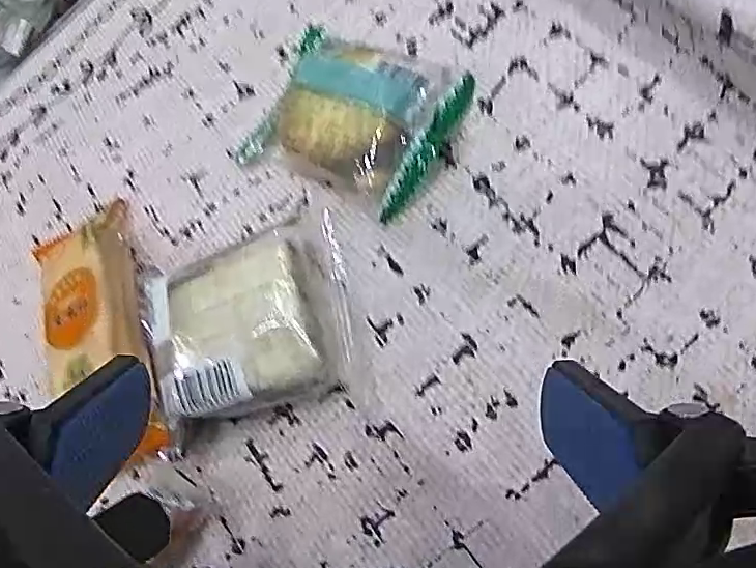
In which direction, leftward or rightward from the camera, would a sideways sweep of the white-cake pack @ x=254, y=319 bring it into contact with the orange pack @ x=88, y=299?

Leftward

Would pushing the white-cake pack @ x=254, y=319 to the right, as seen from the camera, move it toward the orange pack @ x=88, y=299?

No

